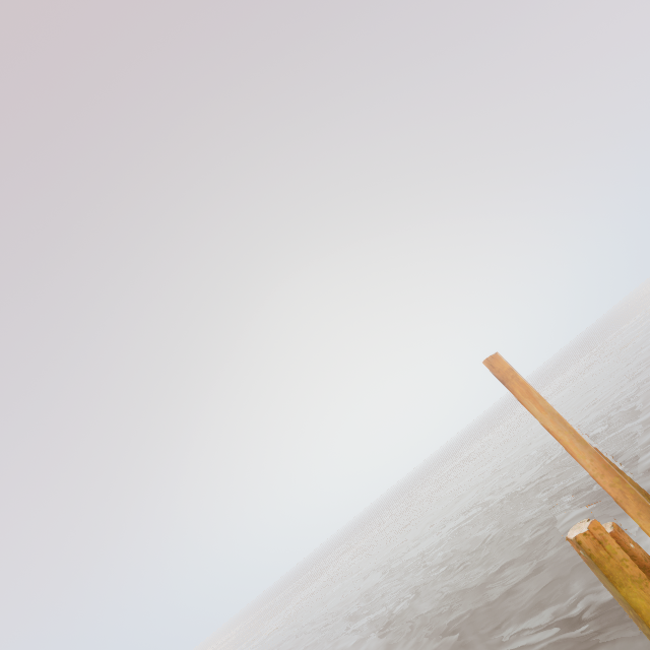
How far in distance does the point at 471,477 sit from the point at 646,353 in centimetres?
2454

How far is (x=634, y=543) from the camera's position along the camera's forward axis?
5.09 m

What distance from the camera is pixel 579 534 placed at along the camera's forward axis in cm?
420

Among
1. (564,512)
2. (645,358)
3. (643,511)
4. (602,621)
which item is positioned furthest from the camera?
(645,358)

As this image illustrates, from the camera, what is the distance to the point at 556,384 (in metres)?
76.8

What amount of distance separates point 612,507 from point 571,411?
27.2 metres

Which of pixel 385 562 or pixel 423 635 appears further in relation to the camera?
pixel 385 562

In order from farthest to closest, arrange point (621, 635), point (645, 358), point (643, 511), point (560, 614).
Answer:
point (645, 358), point (560, 614), point (621, 635), point (643, 511)

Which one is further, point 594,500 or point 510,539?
point 510,539

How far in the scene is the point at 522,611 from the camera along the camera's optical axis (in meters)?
11.0

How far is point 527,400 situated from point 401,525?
5742 cm

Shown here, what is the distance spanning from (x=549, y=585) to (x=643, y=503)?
9.96 metres

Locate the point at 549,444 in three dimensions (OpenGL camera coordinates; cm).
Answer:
(2008, -1065, -2902)

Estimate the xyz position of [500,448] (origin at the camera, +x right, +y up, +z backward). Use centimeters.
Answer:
(2665, -1877, -4944)

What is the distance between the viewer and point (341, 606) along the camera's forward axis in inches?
1244

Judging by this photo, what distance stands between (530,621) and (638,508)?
926 cm

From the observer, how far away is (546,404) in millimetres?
5168

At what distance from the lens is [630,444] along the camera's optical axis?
54.7 ft

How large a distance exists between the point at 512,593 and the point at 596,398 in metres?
27.6

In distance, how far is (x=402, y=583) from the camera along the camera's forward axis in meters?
23.9

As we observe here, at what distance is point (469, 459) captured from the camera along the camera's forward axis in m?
67.1

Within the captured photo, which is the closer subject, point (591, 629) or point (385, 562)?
point (591, 629)

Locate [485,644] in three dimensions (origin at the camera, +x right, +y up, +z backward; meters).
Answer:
(5.37, -10.67, -10.85)
